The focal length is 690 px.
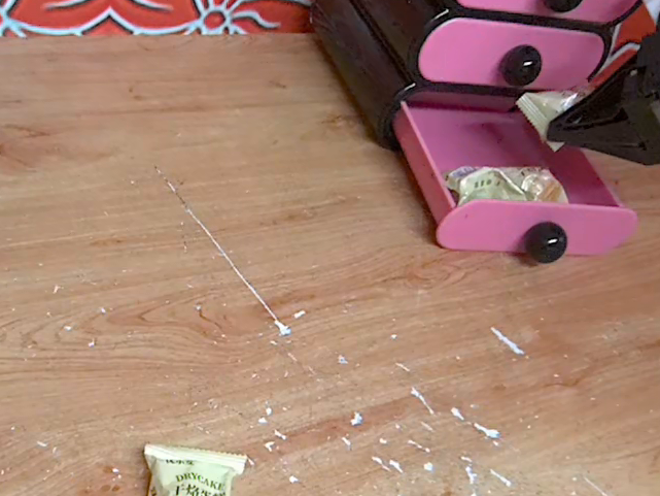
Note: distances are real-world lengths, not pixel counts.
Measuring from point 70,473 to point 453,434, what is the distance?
0.778ft

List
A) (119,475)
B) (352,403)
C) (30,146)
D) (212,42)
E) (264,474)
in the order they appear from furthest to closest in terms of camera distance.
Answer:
(212,42), (30,146), (352,403), (264,474), (119,475)

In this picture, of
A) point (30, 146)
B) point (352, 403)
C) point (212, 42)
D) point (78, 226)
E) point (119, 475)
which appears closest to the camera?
point (119, 475)

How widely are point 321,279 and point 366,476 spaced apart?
155 mm

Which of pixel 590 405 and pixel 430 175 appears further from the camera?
pixel 430 175

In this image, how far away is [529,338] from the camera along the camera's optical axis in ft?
1.769

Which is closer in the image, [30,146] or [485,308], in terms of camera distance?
[30,146]

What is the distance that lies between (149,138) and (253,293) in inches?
6.75

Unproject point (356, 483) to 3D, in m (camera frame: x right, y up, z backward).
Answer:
(0.014, -0.125, -0.389)

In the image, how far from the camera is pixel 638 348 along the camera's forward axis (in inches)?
22.64

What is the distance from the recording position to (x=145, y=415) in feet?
1.216

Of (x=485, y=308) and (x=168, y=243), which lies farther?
(x=485, y=308)

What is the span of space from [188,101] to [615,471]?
0.422 m

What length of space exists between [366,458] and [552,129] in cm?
35.2

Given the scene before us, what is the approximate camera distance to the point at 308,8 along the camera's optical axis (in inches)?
32.04

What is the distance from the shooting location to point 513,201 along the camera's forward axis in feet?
1.938

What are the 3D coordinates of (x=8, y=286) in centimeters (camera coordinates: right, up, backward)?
(-20.0, -2.0, -40.3)

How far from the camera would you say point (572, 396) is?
20.03 inches

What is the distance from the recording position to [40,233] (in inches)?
17.58

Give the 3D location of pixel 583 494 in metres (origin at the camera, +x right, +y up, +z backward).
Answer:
(0.150, -0.143, -0.445)

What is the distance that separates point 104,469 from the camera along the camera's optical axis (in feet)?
1.106

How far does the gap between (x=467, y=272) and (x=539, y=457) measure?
15.9cm

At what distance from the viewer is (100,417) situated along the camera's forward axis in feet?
1.176
